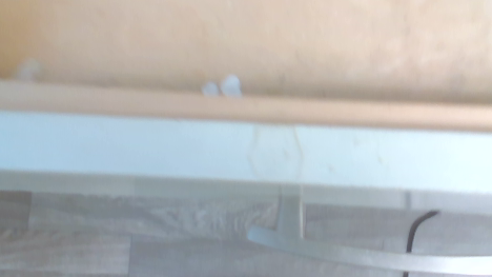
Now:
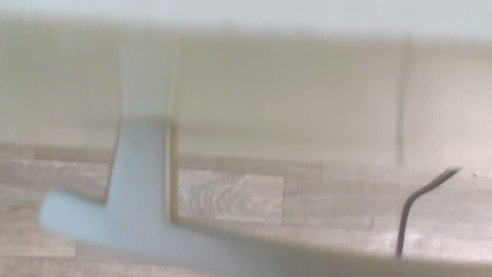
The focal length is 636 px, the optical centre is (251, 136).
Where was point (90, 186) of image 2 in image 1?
[140, 213]
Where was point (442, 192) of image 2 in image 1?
[442, 215]
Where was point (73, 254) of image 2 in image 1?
[126, 272]
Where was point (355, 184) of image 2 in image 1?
[368, 209]
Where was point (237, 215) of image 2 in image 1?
hidden
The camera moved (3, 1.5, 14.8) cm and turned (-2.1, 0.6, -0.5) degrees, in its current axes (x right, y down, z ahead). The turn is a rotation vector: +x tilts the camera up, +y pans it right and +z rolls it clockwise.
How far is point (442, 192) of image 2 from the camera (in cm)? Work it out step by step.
Match in image 1: (442, 215)
Lens distortion: small
Corrected for the turn = (442, 215) rotated by (2.1, -0.6, 0.5) degrees = (433, 193)
Parallax in x = 433 - 442 = -9 px, too small to triangulate
Depth by eye ~ 87.2 cm
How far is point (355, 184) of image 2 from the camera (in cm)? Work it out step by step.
Match in image 1: (368, 209)
Lens distortion: small
Corrected for the turn = (368, 209) rotated by (2.1, -0.6, 0.5) degrees = (360, 186)
Parallax in x = 360 - 355 = 5 px, too small to triangulate
Depth by eye ~ 87.6 cm
